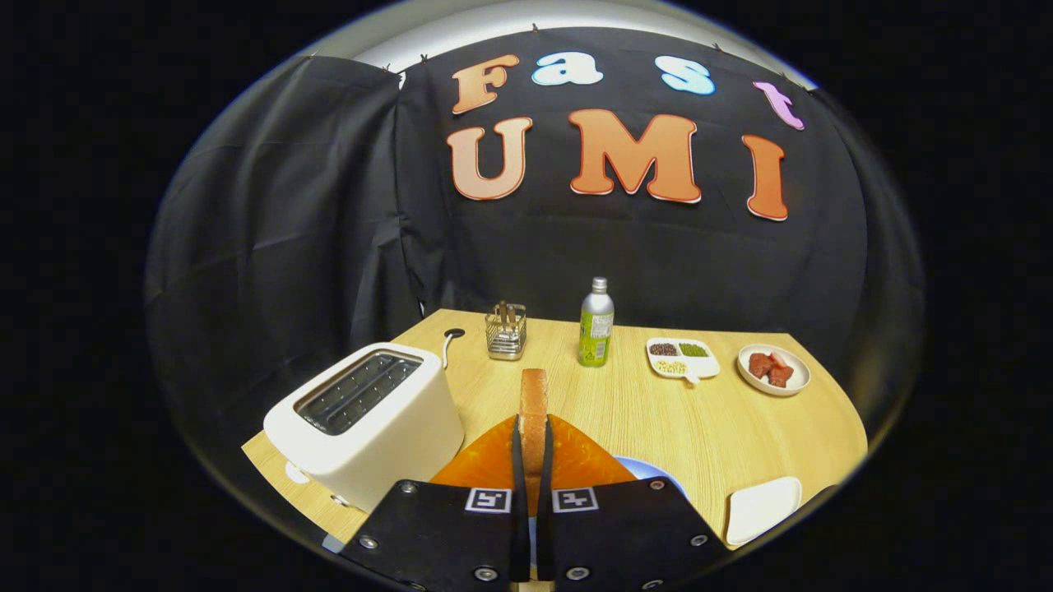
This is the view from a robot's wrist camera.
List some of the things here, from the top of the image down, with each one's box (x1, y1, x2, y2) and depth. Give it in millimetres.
- orange letter: [568, 109, 701, 203]; 536 mm
- orange letter: [447, 118, 532, 200]; 805 mm
- green bottle: [578, 277, 615, 367]; 494 mm
- metal wire basket: [485, 301, 526, 360]; 537 mm
- white divided plate: [645, 338, 720, 382]; 475 mm
- white toaster: [263, 343, 465, 512]; 179 mm

